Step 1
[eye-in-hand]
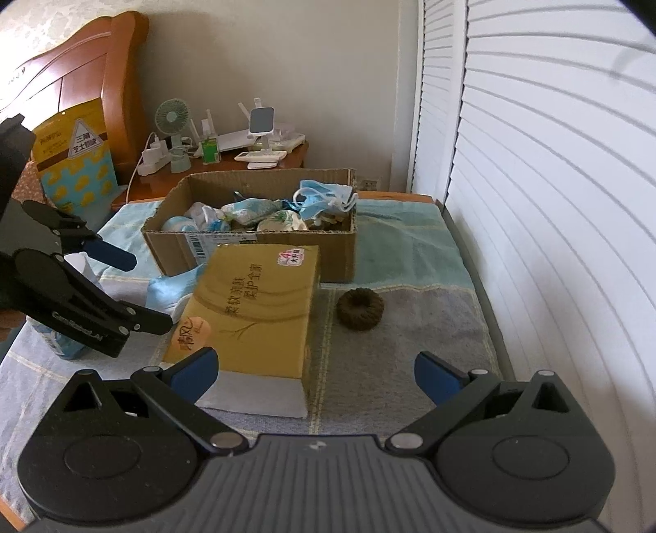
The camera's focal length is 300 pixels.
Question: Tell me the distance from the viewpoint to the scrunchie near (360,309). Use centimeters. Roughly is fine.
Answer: roughly 27 centimetres

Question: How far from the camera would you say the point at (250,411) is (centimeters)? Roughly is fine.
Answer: roughly 21 centimetres

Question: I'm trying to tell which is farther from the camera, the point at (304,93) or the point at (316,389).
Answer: the point at (304,93)

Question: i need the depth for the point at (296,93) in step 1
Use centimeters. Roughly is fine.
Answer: roughly 82 centimetres

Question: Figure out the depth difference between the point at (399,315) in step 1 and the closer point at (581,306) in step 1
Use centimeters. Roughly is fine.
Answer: roughly 12 centimetres

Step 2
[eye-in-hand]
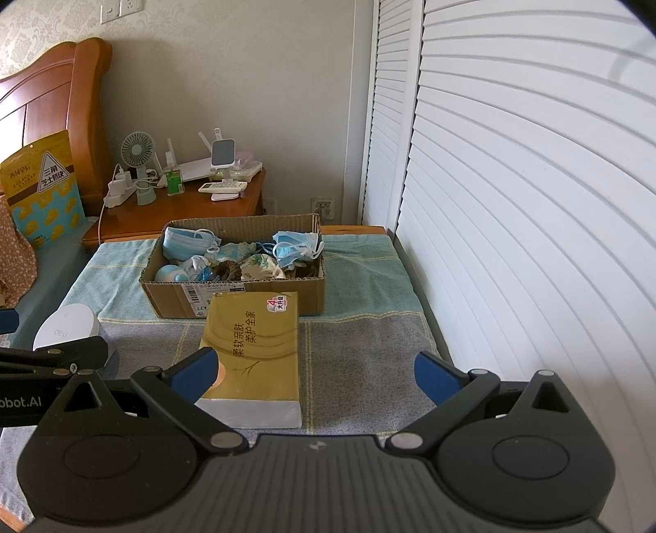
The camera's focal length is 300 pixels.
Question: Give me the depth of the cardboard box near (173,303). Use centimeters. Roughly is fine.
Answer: roughly 35 centimetres

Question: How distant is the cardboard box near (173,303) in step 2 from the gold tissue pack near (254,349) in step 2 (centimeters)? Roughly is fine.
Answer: roughly 15 centimetres

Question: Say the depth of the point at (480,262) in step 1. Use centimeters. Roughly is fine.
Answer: roughly 33 centimetres

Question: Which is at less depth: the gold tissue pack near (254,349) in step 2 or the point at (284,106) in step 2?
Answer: the gold tissue pack near (254,349) in step 2

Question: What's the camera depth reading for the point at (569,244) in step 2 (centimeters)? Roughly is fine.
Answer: roughly 16 centimetres

